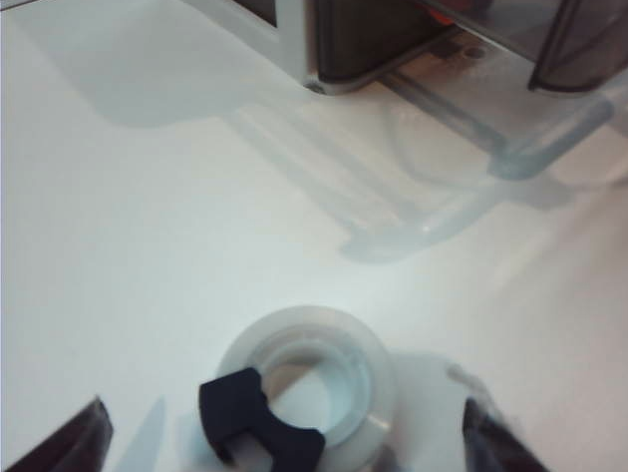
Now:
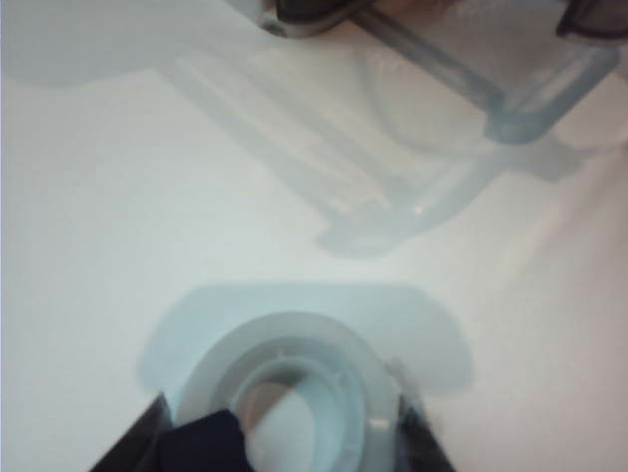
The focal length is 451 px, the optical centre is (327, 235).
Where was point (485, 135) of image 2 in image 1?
[488, 172]
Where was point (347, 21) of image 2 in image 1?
[376, 82]
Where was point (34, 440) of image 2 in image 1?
[106, 386]
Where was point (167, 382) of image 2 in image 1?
[213, 350]
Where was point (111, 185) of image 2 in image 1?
[179, 201]
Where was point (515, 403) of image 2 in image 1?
[501, 385]
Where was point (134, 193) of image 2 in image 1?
[196, 208]
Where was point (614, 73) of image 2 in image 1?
[607, 124]
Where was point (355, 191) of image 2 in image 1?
[374, 212]
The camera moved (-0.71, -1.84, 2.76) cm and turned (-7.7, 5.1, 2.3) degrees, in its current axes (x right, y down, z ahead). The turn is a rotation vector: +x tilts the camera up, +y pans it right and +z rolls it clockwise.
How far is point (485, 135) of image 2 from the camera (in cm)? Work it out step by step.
In image 1: (488, 172)
Lens distortion: small
Without the rotation = (488, 172) rotated by (7.7, -5.1, -2.3) degrees = (444, 106)
Disparity in x = 444 − 485 = -41 px
Pixels from centre = 444 − 327 = 117 px
Depth = (focal length × move right − pixels from centre × move ahead) / disparity = (451 × (-0.71) − 117 × 2.76) / (-41) = (-320.21 − 322.92) / (-41) = -643.13 / (-41) = 15.7 cm
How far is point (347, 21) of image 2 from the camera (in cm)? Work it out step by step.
In image 1: (376, 82)
Lens distortion: small
Without the rotation = (376, 82) rotated by (7.7, -5.1, -2.3) degrees = (330, 11)
Disparity in x = 330 − 347 = -17 px
Pixels from centre = 330 − 327 = 3 px
Depth = (focal length × move right − pixels from centre × move ahead) / disparity = (451 × (-0.71) − 3 × 2.76) / (-17) = (-320.21 − 8.28) / (-17) = -328.49 / (-17) = 19.3 cm
